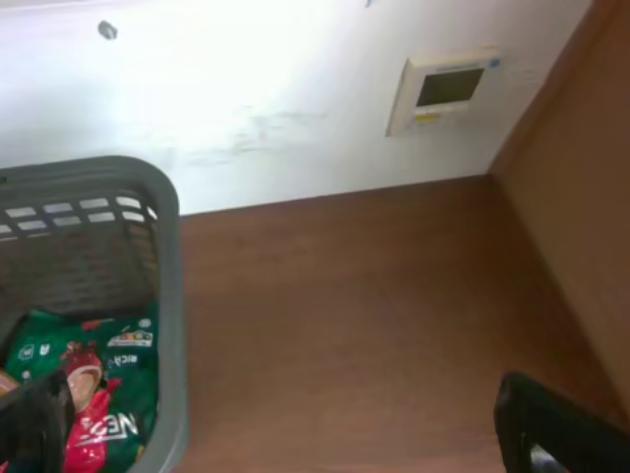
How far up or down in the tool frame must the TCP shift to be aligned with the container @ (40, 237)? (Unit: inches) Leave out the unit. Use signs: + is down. 4.7
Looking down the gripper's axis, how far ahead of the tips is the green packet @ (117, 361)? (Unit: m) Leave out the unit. 0.291
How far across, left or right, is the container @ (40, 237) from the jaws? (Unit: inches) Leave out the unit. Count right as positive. -10.5
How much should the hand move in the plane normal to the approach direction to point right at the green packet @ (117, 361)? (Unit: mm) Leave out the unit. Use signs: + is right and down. [-185, 247]
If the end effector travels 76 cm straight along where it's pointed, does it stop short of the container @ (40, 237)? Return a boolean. False
